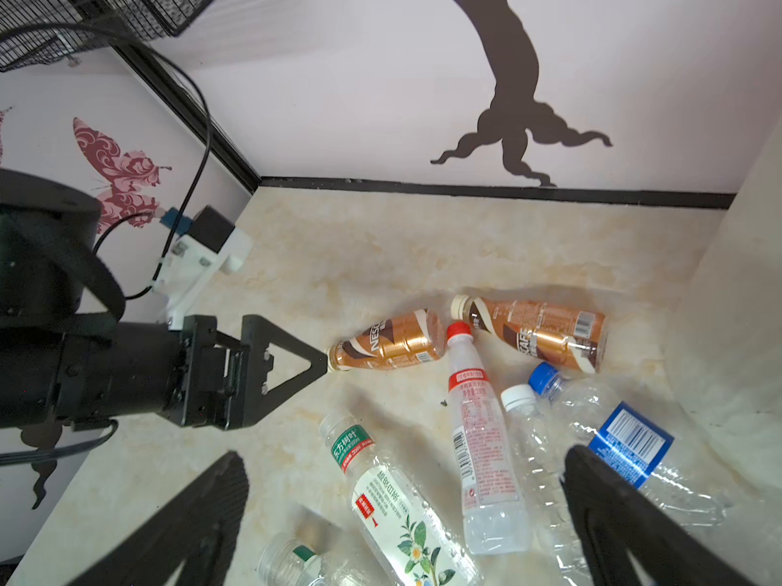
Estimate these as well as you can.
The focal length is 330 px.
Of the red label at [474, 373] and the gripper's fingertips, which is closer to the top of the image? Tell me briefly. The red label at [474, 373] is nearer the top of the image than the gripper's fingertips.
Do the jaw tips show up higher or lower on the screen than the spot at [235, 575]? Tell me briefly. In the image, the jaw tips appear higher than the spot at [235, 575].
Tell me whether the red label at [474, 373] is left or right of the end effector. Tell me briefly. Easy: right.
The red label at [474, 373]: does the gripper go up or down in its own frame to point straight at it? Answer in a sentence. It's down.
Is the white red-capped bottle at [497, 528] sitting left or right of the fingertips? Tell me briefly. Right.
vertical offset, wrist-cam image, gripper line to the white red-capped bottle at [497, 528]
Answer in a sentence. That's 19.7 cm down, gripper frame.
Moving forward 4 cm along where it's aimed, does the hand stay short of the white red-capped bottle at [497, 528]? yes
